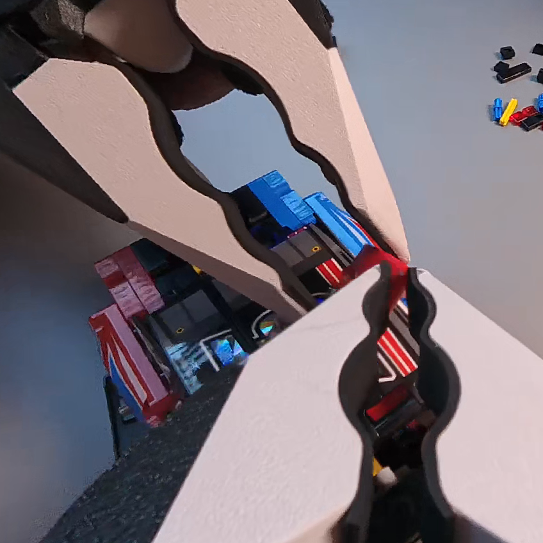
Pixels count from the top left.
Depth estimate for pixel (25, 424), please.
26.3 centimeters
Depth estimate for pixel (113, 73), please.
15.4 centimeters
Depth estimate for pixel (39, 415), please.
26.4 centimeters
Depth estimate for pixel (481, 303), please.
24.1 centimeters
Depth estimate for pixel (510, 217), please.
26.6 centimeters
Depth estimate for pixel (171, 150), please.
16.2 centimeters
